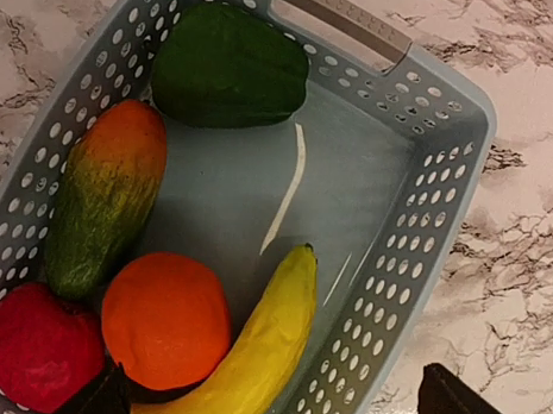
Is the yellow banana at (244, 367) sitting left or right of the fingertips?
Going by the photo, left.
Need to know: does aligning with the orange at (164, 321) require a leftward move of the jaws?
Yes
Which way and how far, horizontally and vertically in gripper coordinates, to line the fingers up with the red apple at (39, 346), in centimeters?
The gripper should go 12.0 cm left and 6.2 cm down.
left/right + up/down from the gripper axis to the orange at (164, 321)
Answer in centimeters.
To center the orange at (164, 321) on the tool axis, the gripper moves 5.2 cm left and 5.0 cm down.
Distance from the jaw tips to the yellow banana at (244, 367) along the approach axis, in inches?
Close to 2.7 in.
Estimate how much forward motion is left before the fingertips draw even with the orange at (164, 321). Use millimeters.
Around 75 mm forward.
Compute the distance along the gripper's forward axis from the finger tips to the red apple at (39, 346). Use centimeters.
Around 5.9 cm to go.
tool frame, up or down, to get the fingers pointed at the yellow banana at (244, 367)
Move the gripper down.
